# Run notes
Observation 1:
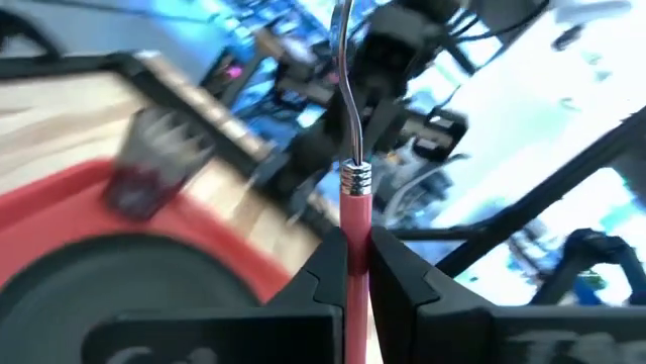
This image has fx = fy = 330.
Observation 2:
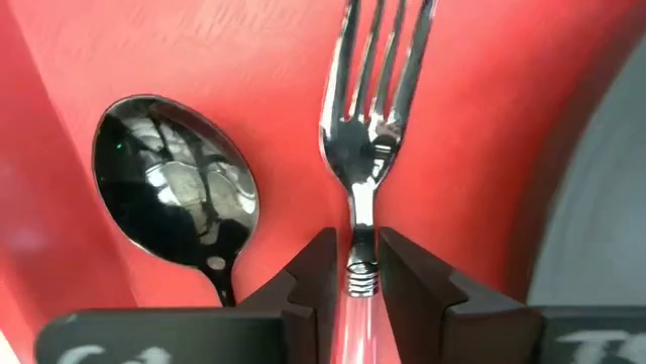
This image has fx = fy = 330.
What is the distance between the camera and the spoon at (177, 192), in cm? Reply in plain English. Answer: Depth: 8.4 cm.
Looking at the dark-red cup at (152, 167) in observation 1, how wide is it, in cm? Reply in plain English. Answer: That'd be about 7.8 cm.
